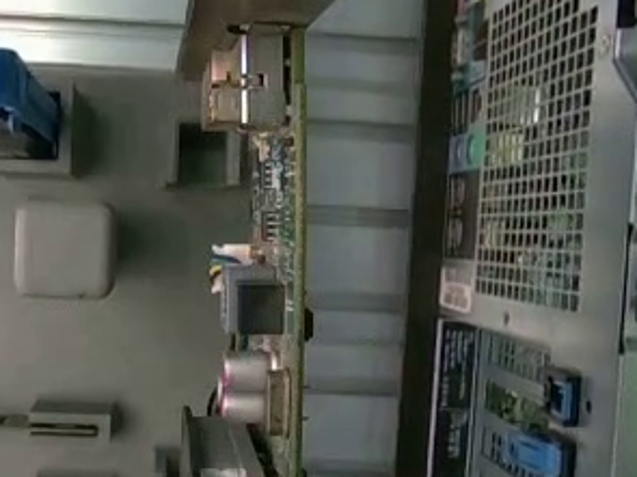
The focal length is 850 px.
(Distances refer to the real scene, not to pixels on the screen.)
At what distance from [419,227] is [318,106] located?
0.072 metres

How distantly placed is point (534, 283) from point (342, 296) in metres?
0.120

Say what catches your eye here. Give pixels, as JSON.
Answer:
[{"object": "gpu", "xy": [283, 264]}]

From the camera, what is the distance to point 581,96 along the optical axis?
27.5 centimetres

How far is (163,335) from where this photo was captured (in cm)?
38.3

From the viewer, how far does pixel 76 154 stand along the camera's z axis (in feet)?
1.150

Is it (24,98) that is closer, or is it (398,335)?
(24,98)

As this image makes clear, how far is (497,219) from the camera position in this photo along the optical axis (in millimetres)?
338

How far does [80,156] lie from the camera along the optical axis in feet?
1.188

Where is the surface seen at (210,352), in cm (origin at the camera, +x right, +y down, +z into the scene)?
(-5.0, 5.3, 38.8)

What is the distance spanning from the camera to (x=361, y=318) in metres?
0.404

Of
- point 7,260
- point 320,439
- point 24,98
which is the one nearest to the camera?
point 24,98

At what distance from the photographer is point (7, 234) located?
0.370 metres

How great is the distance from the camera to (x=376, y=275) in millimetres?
405

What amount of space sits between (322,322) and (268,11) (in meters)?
0.283

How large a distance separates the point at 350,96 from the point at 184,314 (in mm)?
126

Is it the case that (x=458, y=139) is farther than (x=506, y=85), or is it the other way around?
(x=458, y=139)

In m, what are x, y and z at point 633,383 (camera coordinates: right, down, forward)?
(0.084, 0.040, 0.244)
